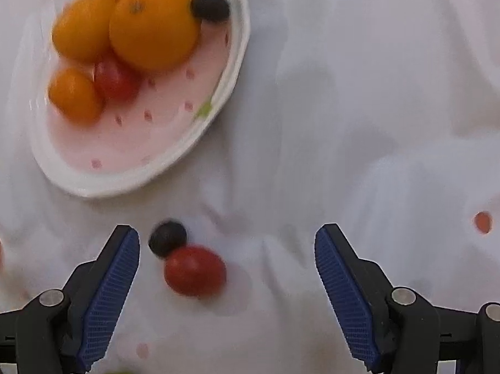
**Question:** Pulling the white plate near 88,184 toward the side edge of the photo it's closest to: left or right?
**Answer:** left

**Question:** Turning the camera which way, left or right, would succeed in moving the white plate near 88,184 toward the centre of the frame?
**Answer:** left

